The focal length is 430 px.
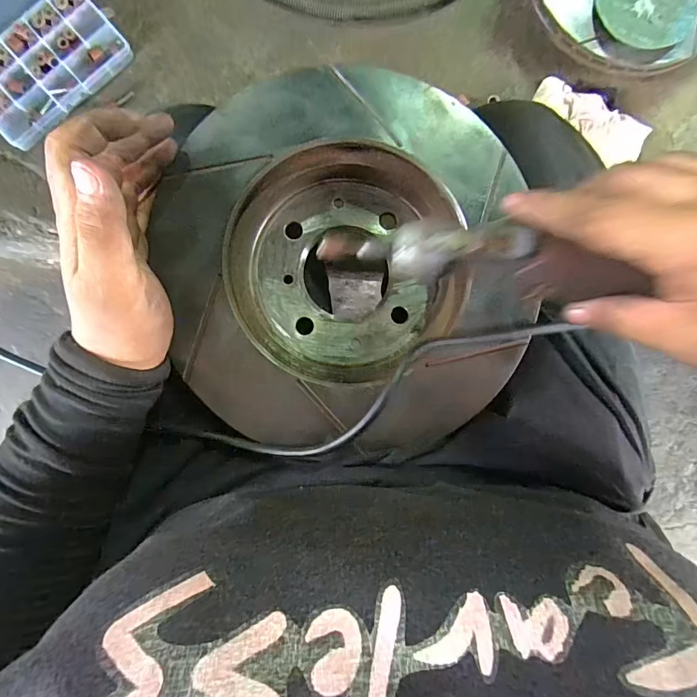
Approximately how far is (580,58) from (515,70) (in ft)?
0.228

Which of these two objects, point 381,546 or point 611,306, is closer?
point 381,546

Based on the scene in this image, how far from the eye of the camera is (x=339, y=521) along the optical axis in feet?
0.577

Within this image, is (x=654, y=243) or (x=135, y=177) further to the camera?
(x=135, y=177)

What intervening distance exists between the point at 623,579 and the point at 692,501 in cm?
88.8

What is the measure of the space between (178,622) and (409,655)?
70 mm

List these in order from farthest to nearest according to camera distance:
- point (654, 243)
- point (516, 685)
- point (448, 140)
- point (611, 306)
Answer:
1. point (448, 140)
2. point (611, 306)
3. point (654, 243)
4. point (516, 685)

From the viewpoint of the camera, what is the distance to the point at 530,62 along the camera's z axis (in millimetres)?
516

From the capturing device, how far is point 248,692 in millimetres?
112

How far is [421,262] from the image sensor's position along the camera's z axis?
0.210 meters

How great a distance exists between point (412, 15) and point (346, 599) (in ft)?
1.965

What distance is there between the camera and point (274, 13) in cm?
48.7

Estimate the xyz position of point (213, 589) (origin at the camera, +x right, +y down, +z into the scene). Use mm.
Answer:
(-43, 78, 137)

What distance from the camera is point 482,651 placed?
0.408ft

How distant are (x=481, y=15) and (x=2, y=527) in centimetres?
66.0

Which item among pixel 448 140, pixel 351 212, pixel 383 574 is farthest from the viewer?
pixel 351 212

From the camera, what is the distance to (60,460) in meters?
0.217

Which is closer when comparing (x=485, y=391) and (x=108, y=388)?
(x=108, y=388)

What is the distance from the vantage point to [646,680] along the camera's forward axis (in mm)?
116

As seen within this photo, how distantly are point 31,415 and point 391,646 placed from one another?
0.673 ft

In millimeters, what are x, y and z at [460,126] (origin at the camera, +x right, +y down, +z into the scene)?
(74, -146, 280)

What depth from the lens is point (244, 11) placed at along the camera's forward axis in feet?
1.598

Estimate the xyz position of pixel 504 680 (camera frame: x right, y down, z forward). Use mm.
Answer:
(44, 93, 119)
